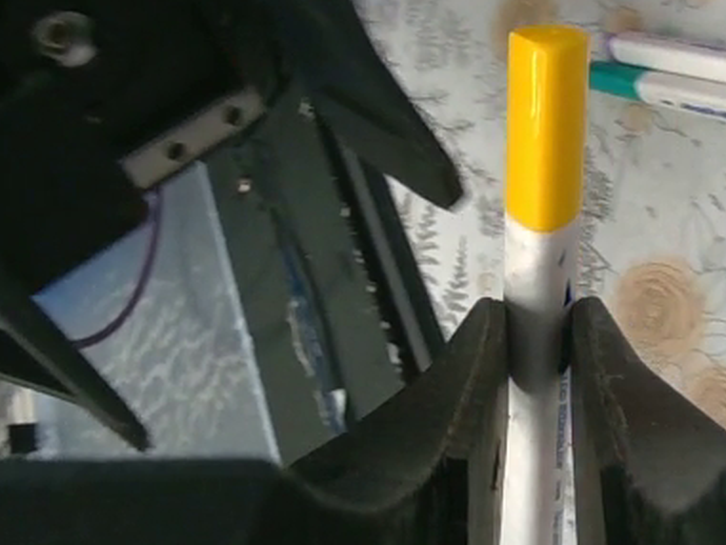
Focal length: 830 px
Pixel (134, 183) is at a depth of 24.5 cm.
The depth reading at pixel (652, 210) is 29.9 cm.
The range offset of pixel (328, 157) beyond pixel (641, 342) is 17.9 cm.
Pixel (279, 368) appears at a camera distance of 50.9 cm.
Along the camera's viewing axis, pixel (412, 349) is 41.7 cm out.
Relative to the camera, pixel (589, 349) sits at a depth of 11.0 cm.
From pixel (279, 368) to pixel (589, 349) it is 40.9 cm.
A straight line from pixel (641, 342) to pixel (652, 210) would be 5.0 cm long.
